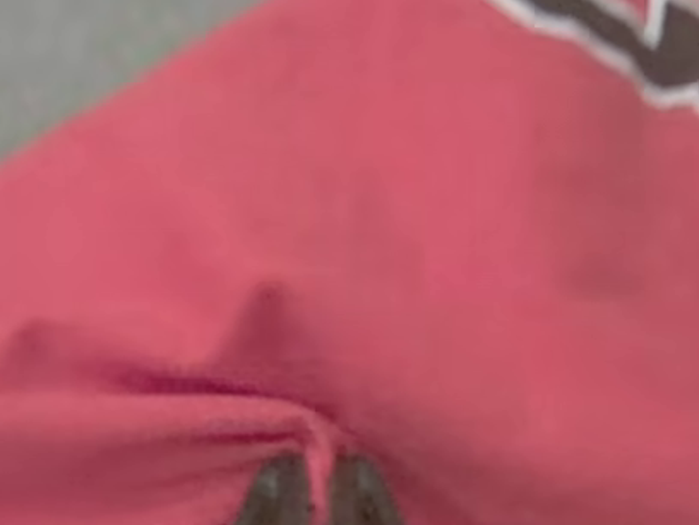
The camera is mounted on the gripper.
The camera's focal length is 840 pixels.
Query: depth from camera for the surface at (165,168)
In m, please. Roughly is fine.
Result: Depth: 0.13 m.
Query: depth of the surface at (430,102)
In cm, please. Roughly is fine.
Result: About 14 cm from the camera.
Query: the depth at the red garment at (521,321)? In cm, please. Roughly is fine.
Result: Roughly 11 cm from the viewpoint.
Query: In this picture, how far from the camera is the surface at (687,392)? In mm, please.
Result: Estimated at 114 mm.
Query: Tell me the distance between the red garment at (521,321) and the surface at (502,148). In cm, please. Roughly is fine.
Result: I'd say 3 cm.
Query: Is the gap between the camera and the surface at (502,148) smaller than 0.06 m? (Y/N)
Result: N
